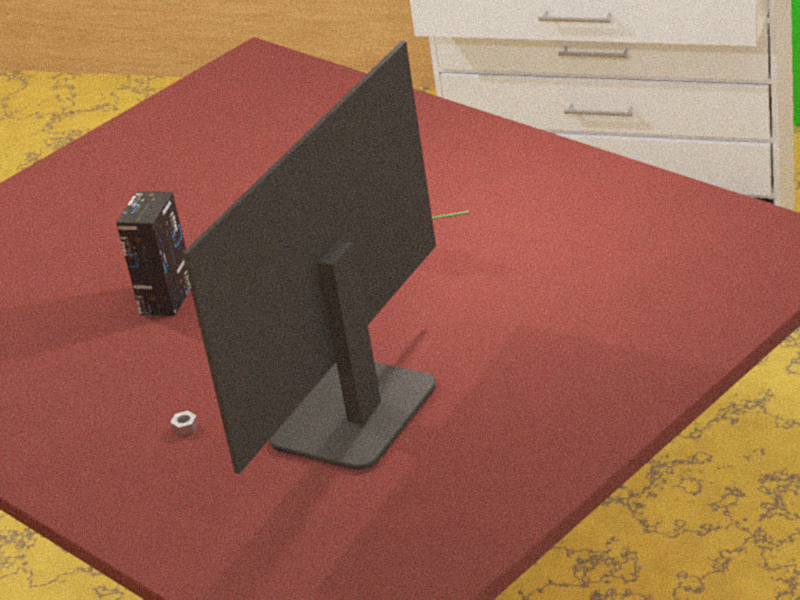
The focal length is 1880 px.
Question: I'm trying to tell which is farther from the camera, the box at (154,252) or the spot at pixel (286,406).
Answer: The box at (154,252).

Question: depth from camera for the spot at pixel (327,214)
Answer: 2.50 metres.

Question: From where the camera is, is the spot at pixel (420,74) the more distant one compared to the monitor at (319,282)?
Answer: Yes.

Question: Compared with the spot at pixel (445,276), is the spot at pixel (235,291) farther from the camera?
Answer: No.

Question: Quick check: how far is the spot at pixel (380,221) from the nut at (184,423)?
Answer: 0.40 metres.

